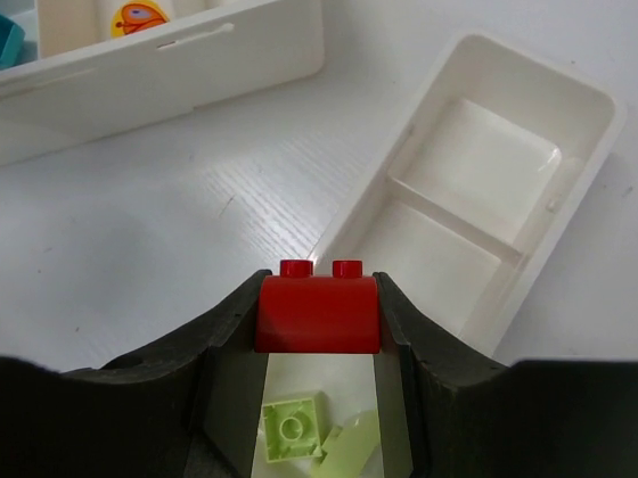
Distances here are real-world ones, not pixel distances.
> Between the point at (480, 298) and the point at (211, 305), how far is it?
16.9 cm
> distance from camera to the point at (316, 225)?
29.2 cm
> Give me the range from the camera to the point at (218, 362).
8.1 cm
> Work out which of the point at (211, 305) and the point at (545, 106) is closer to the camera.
the point at (545, 106)
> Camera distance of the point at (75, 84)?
25.6 cm
